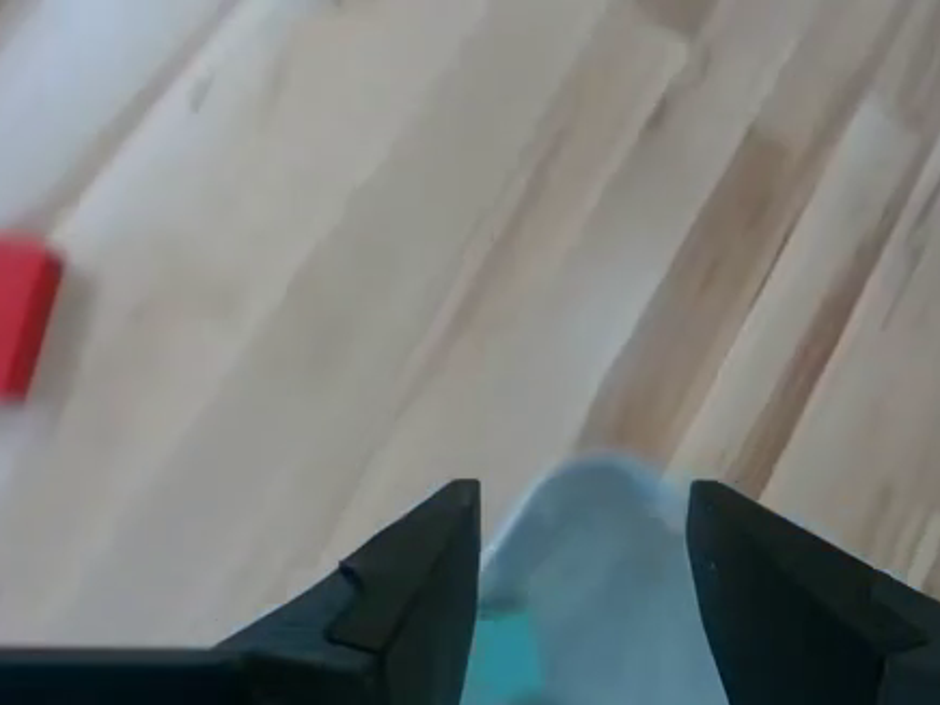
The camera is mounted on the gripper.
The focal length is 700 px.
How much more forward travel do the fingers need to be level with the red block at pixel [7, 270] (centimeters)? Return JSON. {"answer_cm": 16.4}
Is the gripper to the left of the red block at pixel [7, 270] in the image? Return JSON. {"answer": false}
